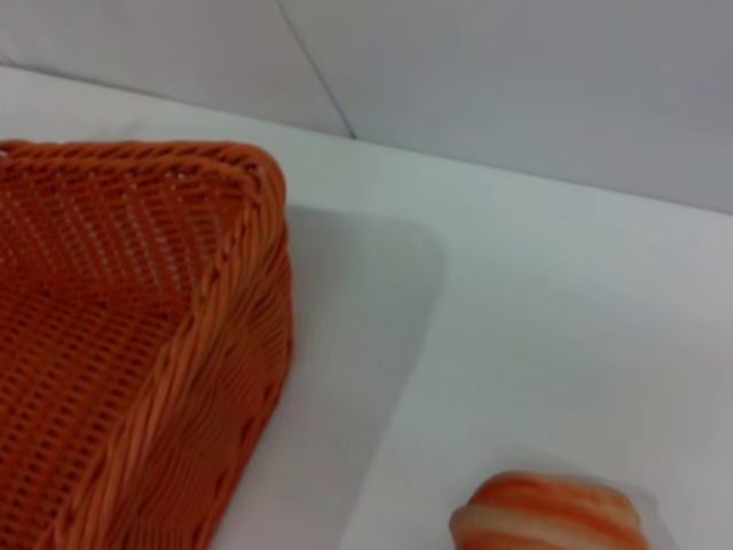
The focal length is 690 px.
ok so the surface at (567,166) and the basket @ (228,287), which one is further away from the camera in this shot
the surface at (567,166)
